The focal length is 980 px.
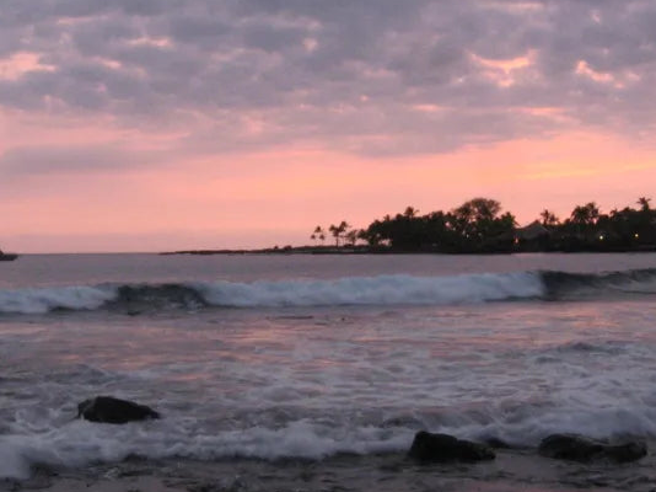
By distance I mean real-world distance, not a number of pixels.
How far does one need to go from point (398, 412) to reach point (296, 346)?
8.91 meters

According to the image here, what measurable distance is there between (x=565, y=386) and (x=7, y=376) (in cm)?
868

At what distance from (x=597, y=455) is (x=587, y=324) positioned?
17.1 m

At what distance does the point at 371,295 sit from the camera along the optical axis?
42027mm

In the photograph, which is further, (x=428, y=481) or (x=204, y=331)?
(x=204, y=331)

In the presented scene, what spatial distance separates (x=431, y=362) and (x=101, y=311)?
1996 centimetres

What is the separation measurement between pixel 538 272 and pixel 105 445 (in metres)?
40.0

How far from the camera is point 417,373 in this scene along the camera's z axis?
51.6ft

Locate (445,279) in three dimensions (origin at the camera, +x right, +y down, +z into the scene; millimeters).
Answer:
(5210, 1512, 43413)

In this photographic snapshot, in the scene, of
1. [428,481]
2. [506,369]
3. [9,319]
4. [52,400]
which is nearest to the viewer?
[428,481]

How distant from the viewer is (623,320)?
1084 inches

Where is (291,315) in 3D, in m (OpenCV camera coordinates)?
(-1.18, 2.30, 32.52)

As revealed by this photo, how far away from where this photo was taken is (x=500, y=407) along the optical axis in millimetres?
12165

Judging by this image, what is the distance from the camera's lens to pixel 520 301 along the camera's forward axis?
4002 cm

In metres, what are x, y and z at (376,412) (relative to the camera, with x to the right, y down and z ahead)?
(0.60, 2.05, 12.06)

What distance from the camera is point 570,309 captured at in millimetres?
34106

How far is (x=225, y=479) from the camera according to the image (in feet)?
30.1

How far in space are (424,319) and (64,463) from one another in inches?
796

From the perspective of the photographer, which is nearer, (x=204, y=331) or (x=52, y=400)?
(x=52, y=400)

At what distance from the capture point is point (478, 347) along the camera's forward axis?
19.7m

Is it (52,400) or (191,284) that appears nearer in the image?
(52,400)

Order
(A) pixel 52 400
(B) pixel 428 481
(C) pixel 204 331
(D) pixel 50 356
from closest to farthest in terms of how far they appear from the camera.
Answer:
(B) pixel 428 481
(A) pixel 52 400
(D) pixel 50 356
(C) pixel 204 331

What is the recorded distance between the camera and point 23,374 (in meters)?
16.2
